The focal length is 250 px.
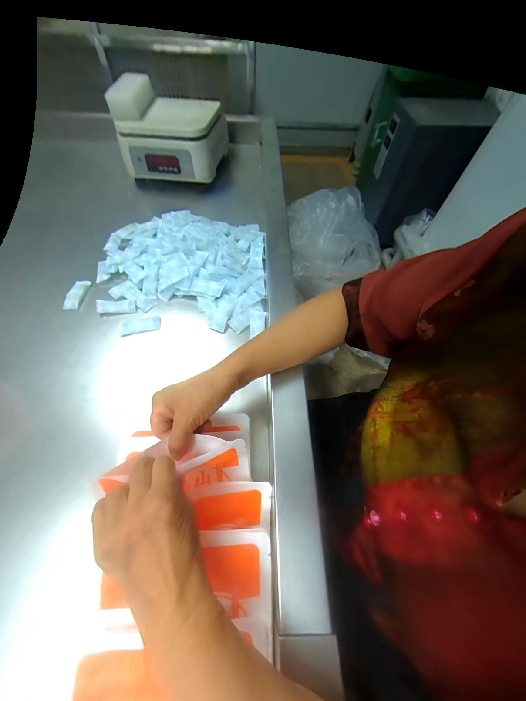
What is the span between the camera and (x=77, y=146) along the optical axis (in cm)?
80.3

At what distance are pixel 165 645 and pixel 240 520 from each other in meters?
0.124

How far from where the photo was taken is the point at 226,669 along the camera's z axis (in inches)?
6.35

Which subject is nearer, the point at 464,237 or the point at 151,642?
the point at 151,642

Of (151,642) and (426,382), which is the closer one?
(151,642)

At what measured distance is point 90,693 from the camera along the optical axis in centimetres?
20.4

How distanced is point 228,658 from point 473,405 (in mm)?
243

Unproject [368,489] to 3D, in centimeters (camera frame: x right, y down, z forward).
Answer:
(10.6, 14.0, 24.9)

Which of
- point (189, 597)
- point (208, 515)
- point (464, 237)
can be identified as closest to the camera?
point (189, 597)

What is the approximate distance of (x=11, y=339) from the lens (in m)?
0.412

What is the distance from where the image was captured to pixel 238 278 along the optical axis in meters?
0.477

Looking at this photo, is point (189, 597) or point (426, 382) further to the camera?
point (426, 382)

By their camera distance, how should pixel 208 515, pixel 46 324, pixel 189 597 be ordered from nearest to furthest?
pixel 189 597 < pixel 208 515 < pixel 46 324

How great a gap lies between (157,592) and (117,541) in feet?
0.149

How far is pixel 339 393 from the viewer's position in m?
1.101

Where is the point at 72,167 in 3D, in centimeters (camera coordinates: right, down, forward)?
(-55.2, -53.0, 71.8)

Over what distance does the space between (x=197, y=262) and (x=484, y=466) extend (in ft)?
1.588

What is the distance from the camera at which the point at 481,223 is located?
117.0cm

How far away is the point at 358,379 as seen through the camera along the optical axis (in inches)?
42.92

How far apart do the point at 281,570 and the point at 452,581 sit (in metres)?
0.140

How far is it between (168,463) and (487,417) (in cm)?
25.7

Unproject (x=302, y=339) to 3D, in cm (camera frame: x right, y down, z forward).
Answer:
(4.9, -1.3, 30.3)

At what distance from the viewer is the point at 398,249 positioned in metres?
1.315
